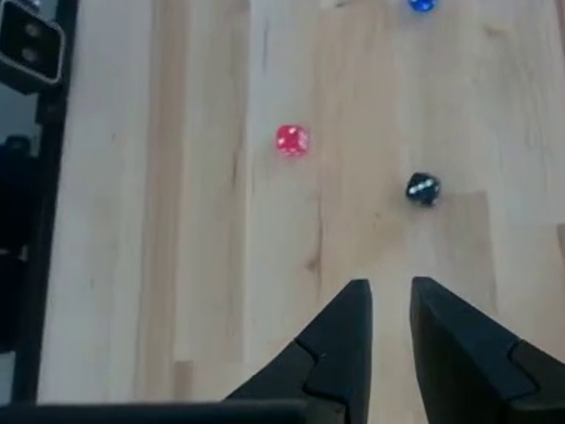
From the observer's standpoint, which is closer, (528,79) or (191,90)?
(528,79)

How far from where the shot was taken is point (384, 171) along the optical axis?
0.836 ft

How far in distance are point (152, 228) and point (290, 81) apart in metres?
0.122

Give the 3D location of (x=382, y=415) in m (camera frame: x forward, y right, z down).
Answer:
(0.228, 0.048, 0.099)

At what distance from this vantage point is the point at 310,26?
0.968 ft

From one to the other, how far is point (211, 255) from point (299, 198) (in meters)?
0.061

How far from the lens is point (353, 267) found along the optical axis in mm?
250

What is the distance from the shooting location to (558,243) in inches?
8.30

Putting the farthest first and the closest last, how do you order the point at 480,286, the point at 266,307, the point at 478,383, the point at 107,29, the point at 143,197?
1. the point at 107,29
2. the point at 143,197
3. the point at 266,307
4. the point at 480,286
5. the point at 478,383

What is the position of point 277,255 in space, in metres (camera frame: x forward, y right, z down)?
(0.270, -0.002, 0.024)

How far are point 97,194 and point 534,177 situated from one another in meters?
0.264

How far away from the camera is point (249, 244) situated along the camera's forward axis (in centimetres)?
27.8

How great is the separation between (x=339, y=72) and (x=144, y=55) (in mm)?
141

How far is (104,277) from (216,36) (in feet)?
0.547

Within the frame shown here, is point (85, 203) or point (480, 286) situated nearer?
point (480, 286)

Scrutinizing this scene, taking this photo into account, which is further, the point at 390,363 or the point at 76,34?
the point at 76,34

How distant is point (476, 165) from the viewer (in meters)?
0.235

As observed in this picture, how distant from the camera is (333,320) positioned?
0.082m

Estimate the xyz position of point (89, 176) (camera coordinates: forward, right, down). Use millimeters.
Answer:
(338, -124, -23)

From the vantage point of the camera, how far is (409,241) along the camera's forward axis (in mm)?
241

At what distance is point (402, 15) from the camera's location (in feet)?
0.889

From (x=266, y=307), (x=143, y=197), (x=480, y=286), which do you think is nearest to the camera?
(x=480, y=286)

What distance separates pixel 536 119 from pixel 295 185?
0.131 m
